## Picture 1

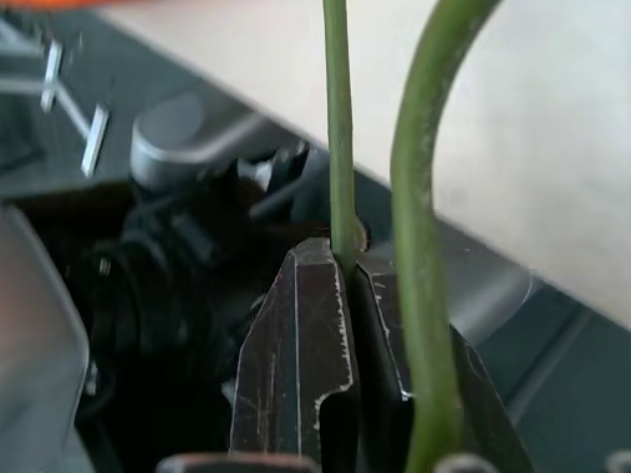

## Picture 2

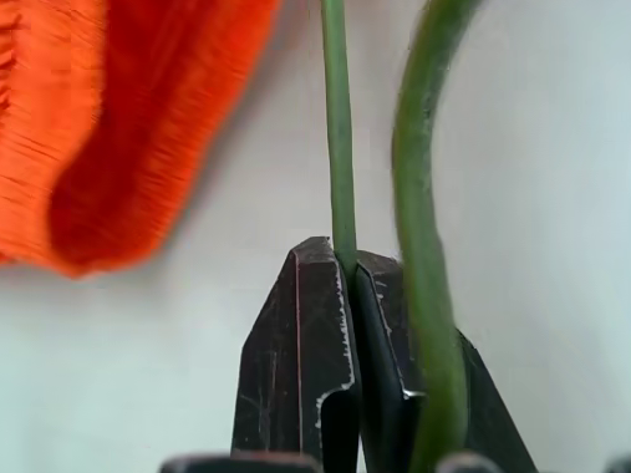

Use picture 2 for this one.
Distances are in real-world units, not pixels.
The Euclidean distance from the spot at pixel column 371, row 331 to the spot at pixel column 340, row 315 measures 5 mm.
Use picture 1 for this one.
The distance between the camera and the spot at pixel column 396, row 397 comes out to 59 mm.
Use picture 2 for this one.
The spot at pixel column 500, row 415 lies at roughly 60 mm from the camera.
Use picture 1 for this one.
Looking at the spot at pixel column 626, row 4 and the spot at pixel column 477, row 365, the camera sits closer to the spot at pixel column 477, row 365.
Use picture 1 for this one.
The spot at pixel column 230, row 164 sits 427 mm from the camera.
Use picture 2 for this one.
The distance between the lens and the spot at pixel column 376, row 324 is 66 mm.
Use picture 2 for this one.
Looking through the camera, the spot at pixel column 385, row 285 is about 71 mm away.
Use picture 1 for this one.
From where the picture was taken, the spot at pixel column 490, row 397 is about 62 mm away.
